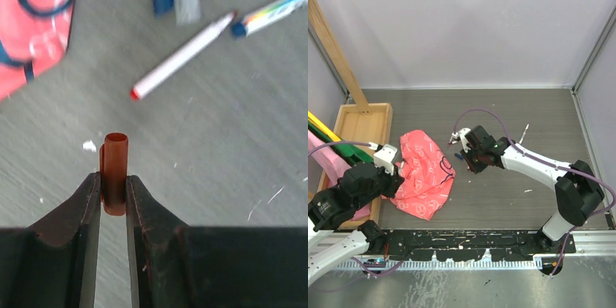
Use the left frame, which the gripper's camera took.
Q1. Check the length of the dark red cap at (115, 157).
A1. 41 mm

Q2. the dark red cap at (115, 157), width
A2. 12 mm

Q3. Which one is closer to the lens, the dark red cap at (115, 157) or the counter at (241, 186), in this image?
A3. The dark red cap

